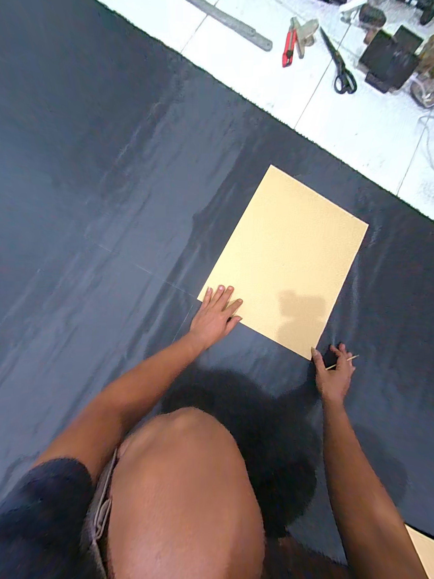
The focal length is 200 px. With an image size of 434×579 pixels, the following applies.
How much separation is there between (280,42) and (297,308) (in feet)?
2.67

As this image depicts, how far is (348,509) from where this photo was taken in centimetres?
29.9

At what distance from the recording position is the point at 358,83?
647 mm

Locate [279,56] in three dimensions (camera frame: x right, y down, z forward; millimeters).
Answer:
(194, -718, 608)

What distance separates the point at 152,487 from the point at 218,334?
33.5 cm

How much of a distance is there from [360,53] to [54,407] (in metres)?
1.43

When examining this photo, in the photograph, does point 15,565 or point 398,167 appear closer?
point 15,565

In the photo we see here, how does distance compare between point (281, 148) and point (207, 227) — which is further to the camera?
point (281, 148)

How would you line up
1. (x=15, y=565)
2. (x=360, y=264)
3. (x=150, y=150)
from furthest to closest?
(x=360, y=264) > (x=150, y=150) > (x=15, y=565)

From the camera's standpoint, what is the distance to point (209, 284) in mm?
526

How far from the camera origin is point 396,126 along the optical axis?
634 mm

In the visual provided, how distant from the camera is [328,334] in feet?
1.82

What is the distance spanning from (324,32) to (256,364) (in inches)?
41.69

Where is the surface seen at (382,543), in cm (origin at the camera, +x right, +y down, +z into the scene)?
(21.9, 33.6, 26.1)

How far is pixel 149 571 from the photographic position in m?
0.11

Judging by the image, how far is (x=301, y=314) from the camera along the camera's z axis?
0.55 metres

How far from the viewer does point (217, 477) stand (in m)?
0.14

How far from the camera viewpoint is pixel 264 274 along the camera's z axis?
21.89 inches

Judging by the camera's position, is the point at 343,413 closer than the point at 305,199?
Yes

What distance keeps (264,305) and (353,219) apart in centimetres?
38.4

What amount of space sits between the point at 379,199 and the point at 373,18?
0.63 m

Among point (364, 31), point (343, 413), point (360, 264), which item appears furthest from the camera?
point (364, 31)

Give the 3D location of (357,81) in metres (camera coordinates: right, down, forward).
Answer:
(0.463, -0.684, 0.648)
